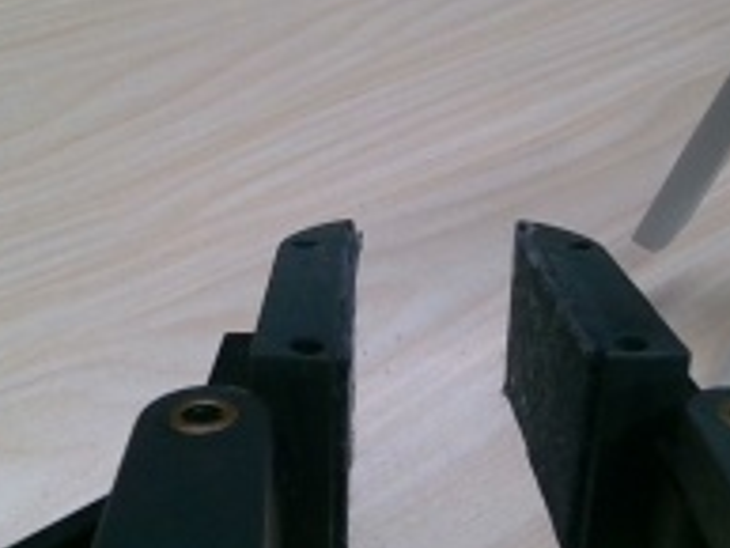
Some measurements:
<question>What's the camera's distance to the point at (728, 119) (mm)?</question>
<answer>roughly 183 millimeters</answer>
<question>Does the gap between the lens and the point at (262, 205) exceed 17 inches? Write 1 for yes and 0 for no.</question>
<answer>0</answer>
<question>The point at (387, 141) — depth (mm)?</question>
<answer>roughly 277 millimeters</answer>
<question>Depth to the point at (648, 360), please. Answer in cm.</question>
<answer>roughly 7.8 centimeters</answer>
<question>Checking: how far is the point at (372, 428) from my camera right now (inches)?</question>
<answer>roughly 8.1 inches</answer>
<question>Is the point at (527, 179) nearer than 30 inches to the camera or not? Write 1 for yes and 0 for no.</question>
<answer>1</answer>
